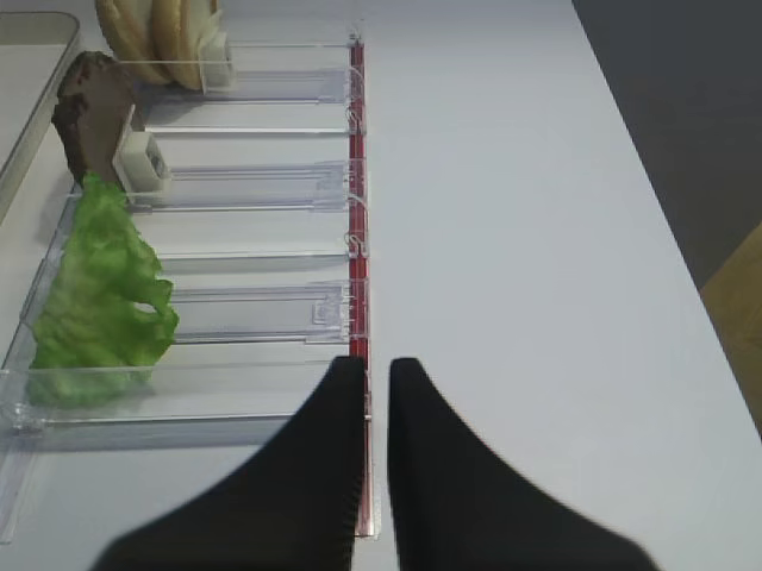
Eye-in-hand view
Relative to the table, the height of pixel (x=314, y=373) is 0.0 centimeters.
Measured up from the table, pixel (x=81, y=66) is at 9.2 centimeters.
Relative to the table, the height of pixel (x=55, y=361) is 2.8 centimeters.
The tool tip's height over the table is 17.0 centimeters.
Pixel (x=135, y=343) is 3.9 centimeters above the table.
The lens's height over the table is 28.3 centimeters.
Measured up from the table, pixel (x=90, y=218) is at 8.4 centimeters.
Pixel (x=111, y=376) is 2.3 centimeters above the table.
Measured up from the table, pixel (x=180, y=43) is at 6.0 centimeters.
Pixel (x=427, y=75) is 0.0 centimeters above the table.
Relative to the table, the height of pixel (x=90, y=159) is 6.1 centimeters.
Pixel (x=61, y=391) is 1.8 centimeters above the table.
